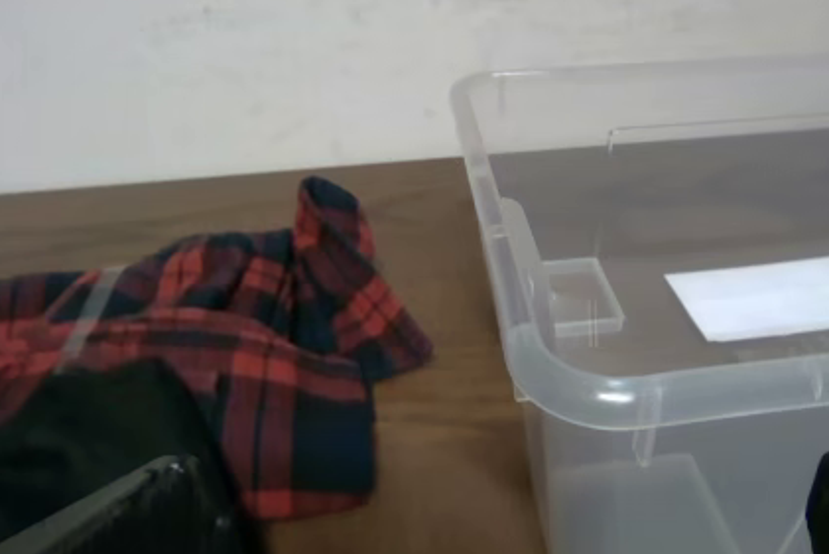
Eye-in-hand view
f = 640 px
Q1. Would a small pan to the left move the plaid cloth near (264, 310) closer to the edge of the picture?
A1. no

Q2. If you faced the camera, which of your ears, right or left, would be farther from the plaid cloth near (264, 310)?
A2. left

